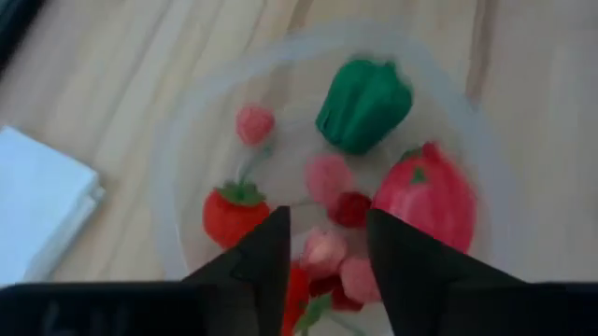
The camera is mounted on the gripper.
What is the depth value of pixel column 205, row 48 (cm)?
24.3 cm.
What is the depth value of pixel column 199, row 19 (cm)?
25.3 cm.
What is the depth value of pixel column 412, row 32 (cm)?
21.7 cm.
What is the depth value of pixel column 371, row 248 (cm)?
10.0 cm.
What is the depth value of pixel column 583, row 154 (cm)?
17.6 cm.
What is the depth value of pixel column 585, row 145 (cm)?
17.8 cm.
